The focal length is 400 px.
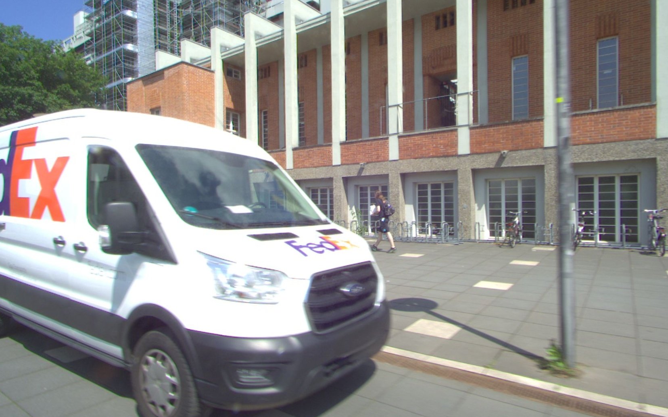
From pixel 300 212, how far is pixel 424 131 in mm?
15451

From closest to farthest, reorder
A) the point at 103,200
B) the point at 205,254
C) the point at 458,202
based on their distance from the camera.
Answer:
1. the point at 205,254
2. the point at 103,200
3. the point at 458,202

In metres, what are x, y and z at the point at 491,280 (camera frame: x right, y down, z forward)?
(3.08, 1.36, 7.71)

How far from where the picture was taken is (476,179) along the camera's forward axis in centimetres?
1500

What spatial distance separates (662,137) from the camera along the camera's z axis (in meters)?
11.3

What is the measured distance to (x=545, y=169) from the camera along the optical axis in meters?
13.2

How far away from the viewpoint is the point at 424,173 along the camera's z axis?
16.3m

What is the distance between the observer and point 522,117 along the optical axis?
1625cm

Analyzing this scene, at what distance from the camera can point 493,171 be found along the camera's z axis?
577 inches

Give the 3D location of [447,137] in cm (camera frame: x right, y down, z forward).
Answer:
(436, -262, 1516)

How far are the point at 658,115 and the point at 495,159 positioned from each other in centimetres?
467

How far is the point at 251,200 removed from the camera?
194 inches

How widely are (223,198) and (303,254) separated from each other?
2397 mm

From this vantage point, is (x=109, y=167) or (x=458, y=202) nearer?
(x=109, y=167)

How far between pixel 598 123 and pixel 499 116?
4526 millimetres

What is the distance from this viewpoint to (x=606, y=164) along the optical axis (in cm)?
1258

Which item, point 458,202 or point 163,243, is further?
point 458,202

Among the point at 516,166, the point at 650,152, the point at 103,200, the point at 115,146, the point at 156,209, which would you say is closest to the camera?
the point at 156,209

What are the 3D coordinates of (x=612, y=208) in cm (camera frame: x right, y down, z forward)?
(914, 1, 1283)

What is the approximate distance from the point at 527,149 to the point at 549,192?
5.18 ft

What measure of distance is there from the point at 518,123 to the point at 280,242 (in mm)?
13068

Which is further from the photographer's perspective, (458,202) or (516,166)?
(458,202)

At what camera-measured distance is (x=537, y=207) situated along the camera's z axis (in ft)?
45.4
